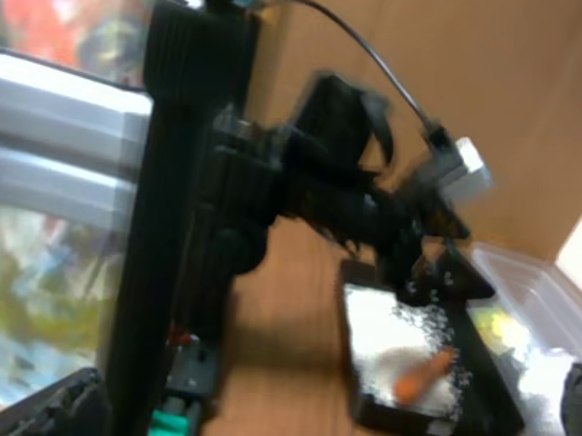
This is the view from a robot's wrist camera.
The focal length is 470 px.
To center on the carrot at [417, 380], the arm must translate right.
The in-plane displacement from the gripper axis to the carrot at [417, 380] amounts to 96 millimetres to the right and 271 millimetres down.
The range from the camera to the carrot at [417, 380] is 489 millimetres.
